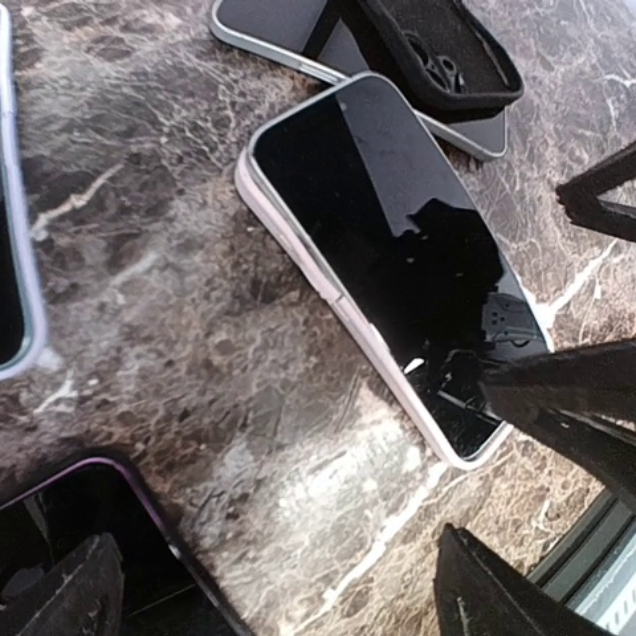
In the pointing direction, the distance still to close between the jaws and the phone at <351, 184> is 3.7 in.
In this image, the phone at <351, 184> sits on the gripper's right.
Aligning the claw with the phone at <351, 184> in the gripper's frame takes 1.0 in to the right and 2.7 in up.
